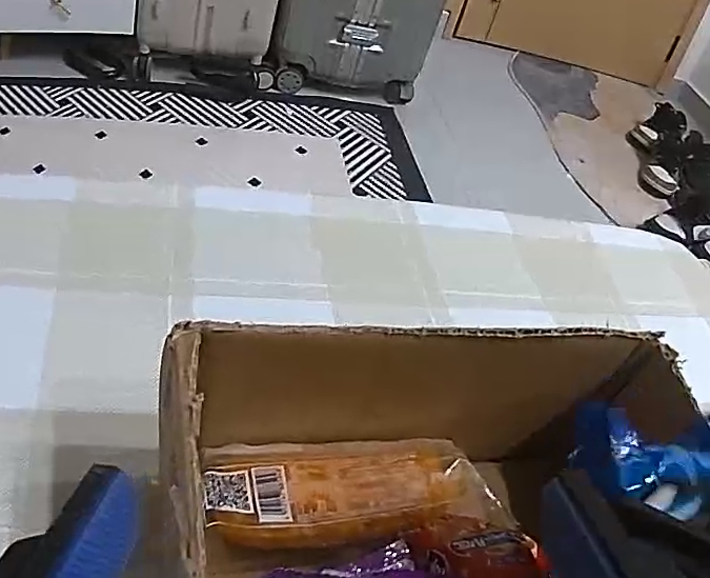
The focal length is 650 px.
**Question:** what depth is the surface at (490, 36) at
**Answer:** The depth is 6.7 ft.

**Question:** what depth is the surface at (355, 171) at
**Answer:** The depth is 4.5 ft.

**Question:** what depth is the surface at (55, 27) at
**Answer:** The depth is 4.3 ft.

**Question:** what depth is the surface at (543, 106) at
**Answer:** The depth is 6.1 ft.

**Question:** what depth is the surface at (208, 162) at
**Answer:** The depth is 4.2 ft.

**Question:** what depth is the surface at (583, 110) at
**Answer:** The depth is 6.3 ft.

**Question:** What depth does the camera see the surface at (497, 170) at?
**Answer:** Depth: 5.0 ft.

